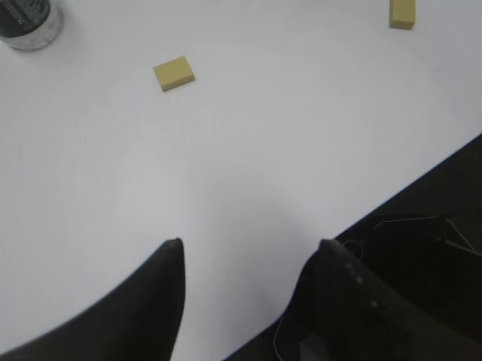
From the current fingertip position, the bottle is reached by moving 7 inches to the left, 3 inches up and 10 inches forward.
For the fingertips to be even with the yellow eraser near x=175, y=73, the arm must advance 10 inches.
